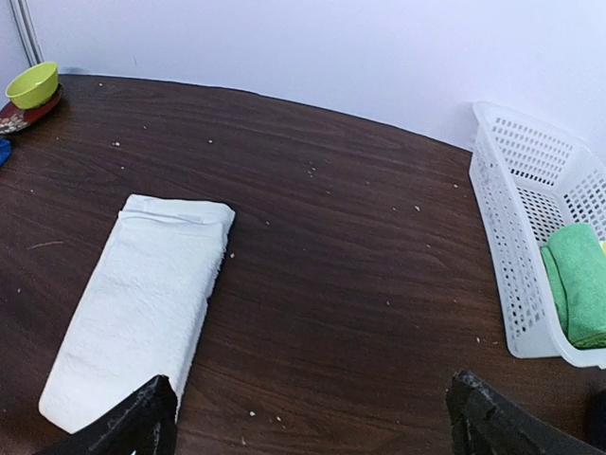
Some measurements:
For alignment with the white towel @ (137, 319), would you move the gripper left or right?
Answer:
left
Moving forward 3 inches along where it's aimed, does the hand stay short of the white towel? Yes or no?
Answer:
yes
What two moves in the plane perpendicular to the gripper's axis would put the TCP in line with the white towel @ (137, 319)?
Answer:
5.9 inches left / 3.4 inches down
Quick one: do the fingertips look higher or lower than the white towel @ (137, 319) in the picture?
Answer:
lower
